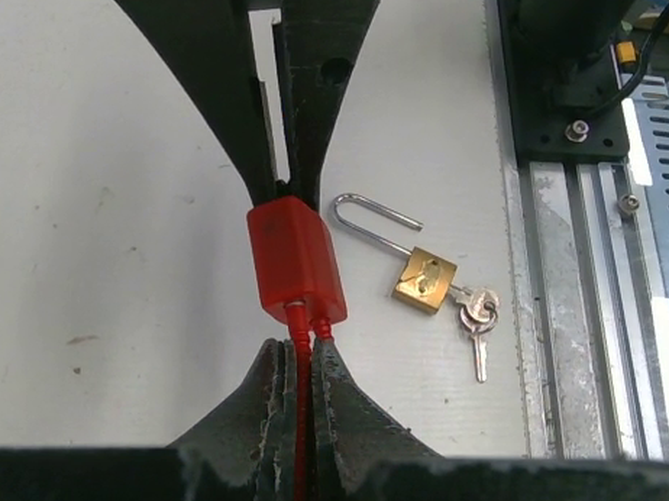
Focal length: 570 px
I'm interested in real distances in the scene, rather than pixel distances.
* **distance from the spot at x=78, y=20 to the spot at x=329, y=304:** 321 millimeters
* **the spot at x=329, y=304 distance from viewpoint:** 162 millimeters
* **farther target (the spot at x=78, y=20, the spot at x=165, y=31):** the spot at x=78, y=20
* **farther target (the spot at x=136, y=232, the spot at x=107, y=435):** the spot at x=136, y=232
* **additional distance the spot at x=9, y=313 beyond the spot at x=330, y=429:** 206 millimeters
